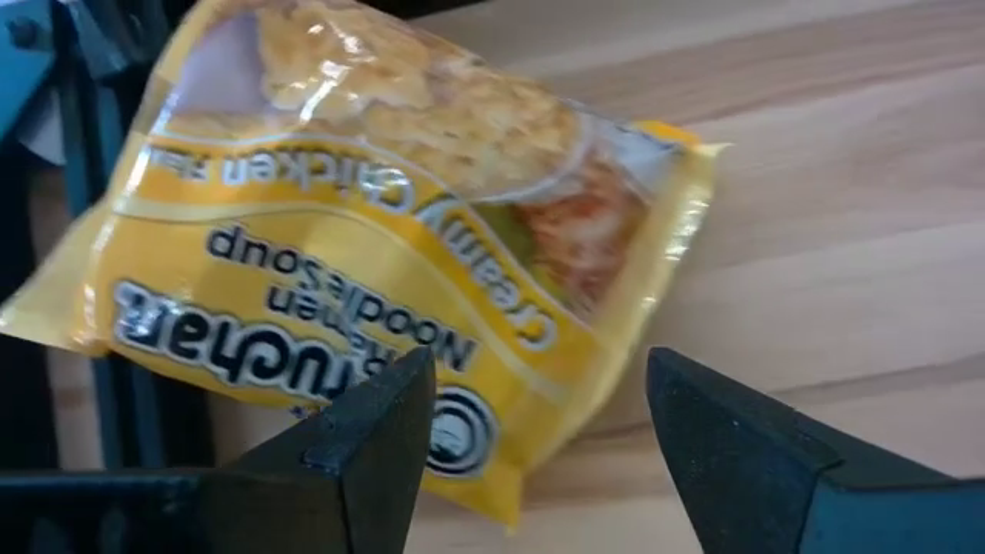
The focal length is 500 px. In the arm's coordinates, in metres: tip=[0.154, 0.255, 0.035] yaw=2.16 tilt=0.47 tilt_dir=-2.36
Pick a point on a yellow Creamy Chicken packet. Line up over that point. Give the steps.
Yellow Creamy Chicken packet: pixel (387, 231)
Going straight down, the gripper lands at: (543, 365)
Gap right in the image ≈ -0.035 m
Gap up in the image ≈ 0.031 m
Image right, in the arm's axes = (cos(yaw), sin(yaw)) = (cos(2.16), sin(2.16)) = (-0.556, 0.831)
Image up, in the arm's axes = (-sin(yaw), cos(yaw)) = (-0.831, -0.556)
Move = gap right * image right + gap up * image up = -0.035 * (-0.556, 0.831) + 0.031 * (-0.831, -0.556) = (-0.006, -0.046) m
Target = tip + move = (0.154, 0.255) + (-0.006, -0.046) = (0.148, 0.209) m
Distance to move = sqrt((-0.006)^2 + (-0.046)^2) = 0.046 m
Lined up to begin with (within 0.02 m)? 0.046 >= 0.02, so no
